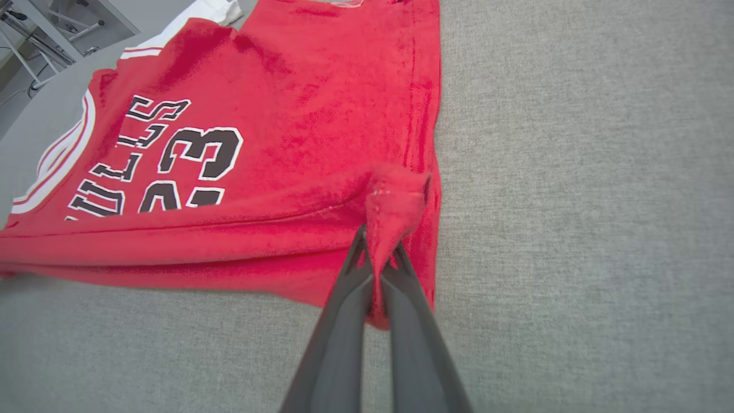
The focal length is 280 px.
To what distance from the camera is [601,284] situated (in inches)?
4.65

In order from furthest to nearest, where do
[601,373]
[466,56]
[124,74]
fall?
[124,74], [466,56], [601,373]

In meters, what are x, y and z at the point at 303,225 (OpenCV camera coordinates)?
(-0.034, 0.011, 0.151)

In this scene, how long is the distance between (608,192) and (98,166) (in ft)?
1.256

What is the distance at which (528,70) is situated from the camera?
0.547 ft

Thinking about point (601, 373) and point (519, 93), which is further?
point (519, 93)

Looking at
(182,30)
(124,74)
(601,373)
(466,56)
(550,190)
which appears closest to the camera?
(601,373)

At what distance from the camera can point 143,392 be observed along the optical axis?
0.172m

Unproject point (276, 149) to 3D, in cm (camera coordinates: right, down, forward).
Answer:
(-6.1, -3.8, 19.2)

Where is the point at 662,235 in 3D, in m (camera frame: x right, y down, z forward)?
(0.129, 0.013, 0.117)

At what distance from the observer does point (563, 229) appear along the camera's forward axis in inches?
5.10

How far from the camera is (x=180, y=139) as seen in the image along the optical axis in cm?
22.9

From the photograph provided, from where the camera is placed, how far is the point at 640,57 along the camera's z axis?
0.495ft

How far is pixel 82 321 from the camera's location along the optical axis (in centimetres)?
20.6

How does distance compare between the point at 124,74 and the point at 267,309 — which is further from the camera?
the point at 124,74

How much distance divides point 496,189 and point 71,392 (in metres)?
0.323

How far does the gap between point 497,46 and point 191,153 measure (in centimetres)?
23.4

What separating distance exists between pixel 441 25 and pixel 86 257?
0.304 metres

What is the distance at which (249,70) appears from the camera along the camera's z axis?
0.234 m

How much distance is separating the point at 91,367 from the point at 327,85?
265 mm

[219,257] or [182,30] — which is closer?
[219,257]

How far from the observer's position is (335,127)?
7.34 inches

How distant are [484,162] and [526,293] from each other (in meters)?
0.069
